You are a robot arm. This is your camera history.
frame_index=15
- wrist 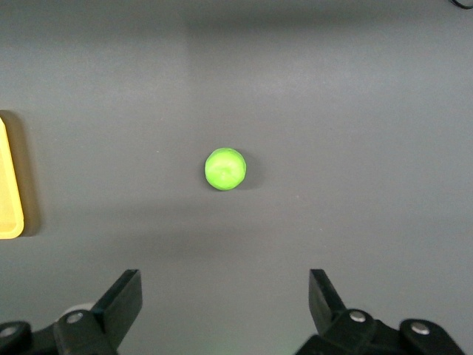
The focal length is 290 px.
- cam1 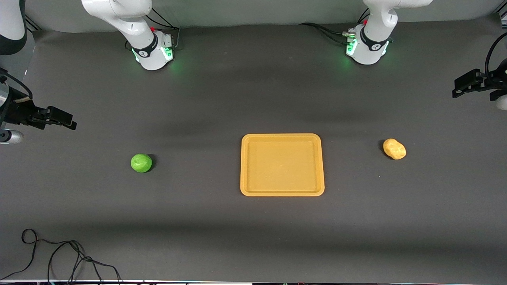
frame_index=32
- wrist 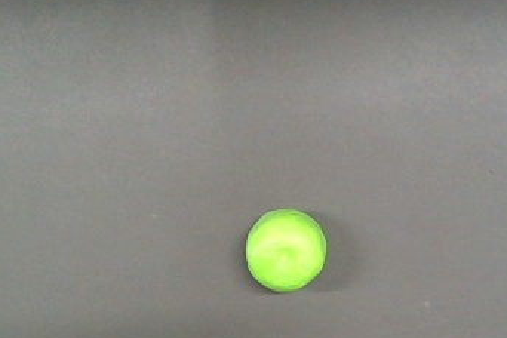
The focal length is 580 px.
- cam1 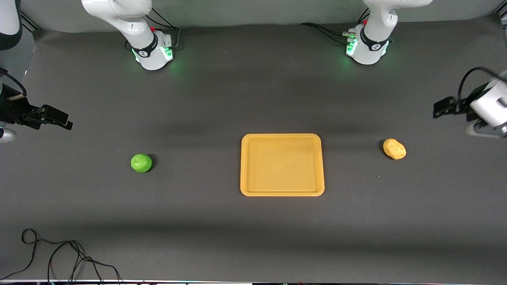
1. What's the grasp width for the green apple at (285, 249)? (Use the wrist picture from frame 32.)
about 3.0 inches
